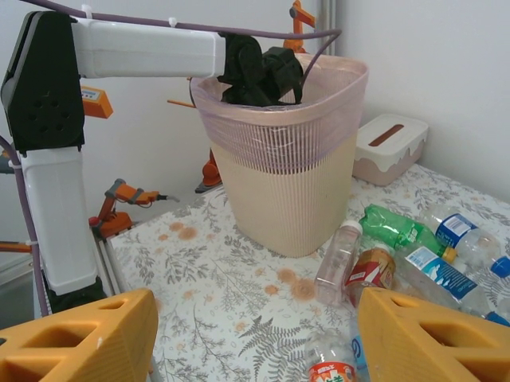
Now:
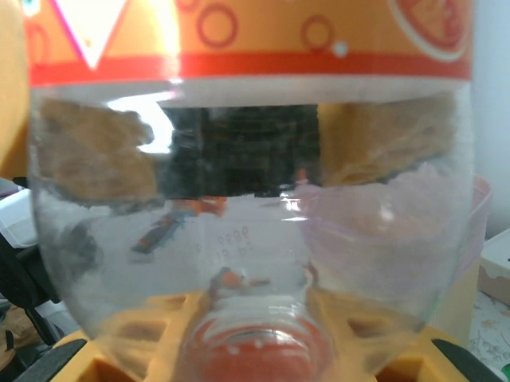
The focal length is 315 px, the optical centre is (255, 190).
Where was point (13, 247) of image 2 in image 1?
out of view
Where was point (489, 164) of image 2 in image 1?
hidden
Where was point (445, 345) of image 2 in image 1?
on the gripper
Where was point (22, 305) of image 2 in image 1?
out of view
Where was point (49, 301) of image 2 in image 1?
out of view
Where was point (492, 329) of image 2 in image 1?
[355, 199]
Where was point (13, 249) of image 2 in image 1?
out of view
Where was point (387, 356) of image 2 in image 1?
moved
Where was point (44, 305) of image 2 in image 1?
out of view
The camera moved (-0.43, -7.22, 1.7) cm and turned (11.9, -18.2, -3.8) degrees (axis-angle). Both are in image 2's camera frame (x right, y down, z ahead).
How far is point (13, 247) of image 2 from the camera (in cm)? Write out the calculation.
Match in image 1: out of view, so can't triangulate
Estimated depth ≈ 33.1 cm
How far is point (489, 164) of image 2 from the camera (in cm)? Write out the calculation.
Match in image 1: hidden, so can't triangulate
Estimated depth ≈ 76.3 cm
